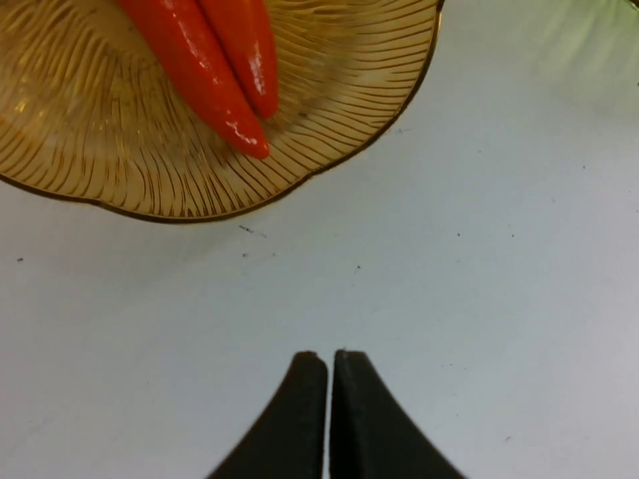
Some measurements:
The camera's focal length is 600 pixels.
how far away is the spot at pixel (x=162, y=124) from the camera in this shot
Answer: The spot at pixel (x=162, y=124) sits about 28.6 cm away.
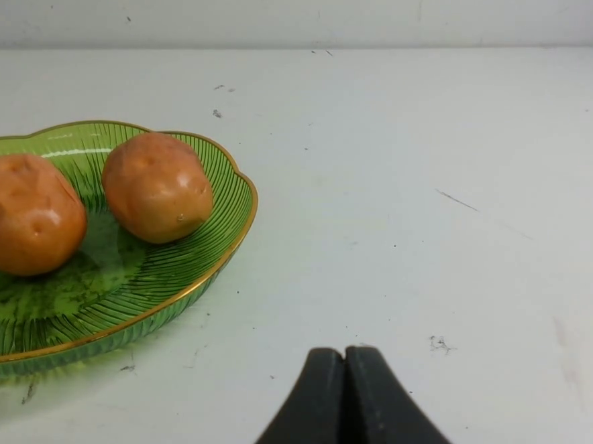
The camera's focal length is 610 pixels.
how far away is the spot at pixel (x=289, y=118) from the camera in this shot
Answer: The spot at pixel (x=289, y=118) sits about 57.9 cm away.
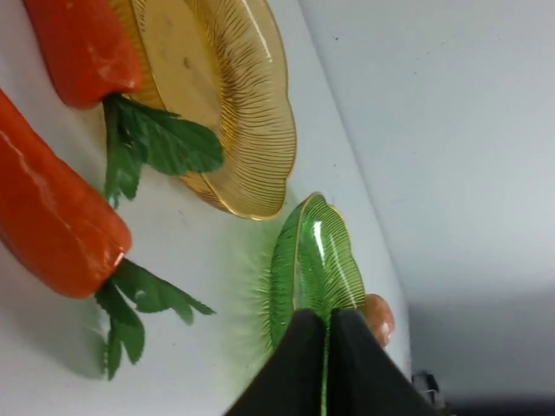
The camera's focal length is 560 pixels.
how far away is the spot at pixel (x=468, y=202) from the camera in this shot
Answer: The spot at pixel (x=468, y=202) sits about 98.4 cm away.
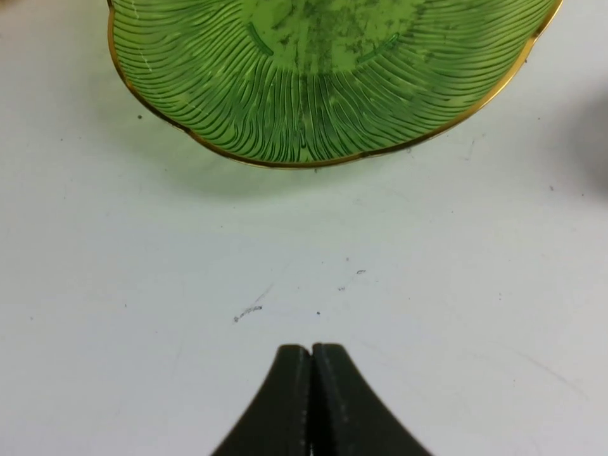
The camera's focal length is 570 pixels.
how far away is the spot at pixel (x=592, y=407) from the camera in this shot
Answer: The spot at pixel (x=592, y=407) sits about 26.4 cm away.
